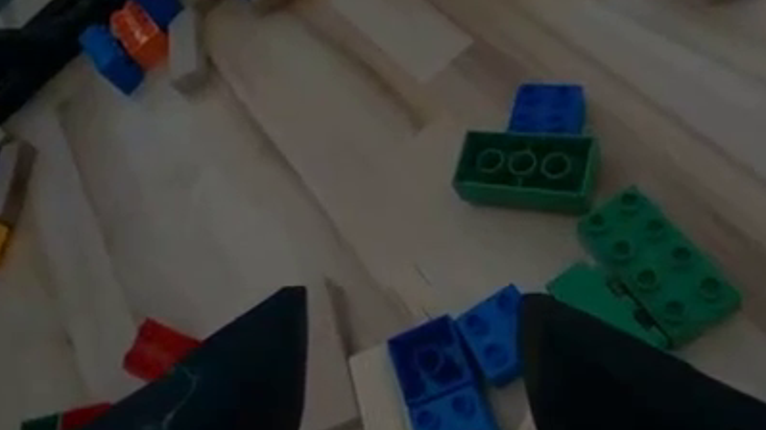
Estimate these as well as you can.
distance from camera to the small square blue studded brick located at [550, 104]	31.0 cm
the small square blue studded brick located at [550, 104] span across	3.4 cm
